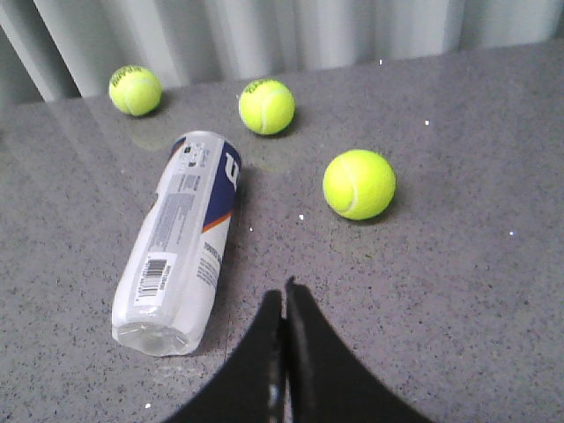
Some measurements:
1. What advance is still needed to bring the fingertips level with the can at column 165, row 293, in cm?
Estimated 16.9 centimeters.
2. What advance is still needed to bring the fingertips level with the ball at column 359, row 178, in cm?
Estimated 26.1 centimeters.
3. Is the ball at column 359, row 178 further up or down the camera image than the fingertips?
The ball at column 359, row 178 is further up in the camera image.
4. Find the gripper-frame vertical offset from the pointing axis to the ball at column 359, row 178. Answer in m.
Go 0.042 meters down.
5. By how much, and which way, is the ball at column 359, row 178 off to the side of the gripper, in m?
Approximately 0.068 meters to the right.
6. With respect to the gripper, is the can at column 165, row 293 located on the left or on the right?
I'm going with left.
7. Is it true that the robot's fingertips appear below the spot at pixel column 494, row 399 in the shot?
No.
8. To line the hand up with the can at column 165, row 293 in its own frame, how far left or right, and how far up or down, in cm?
It's 8.4 centimeters to the left and 9.8 centimeters down in the gripper's frame.
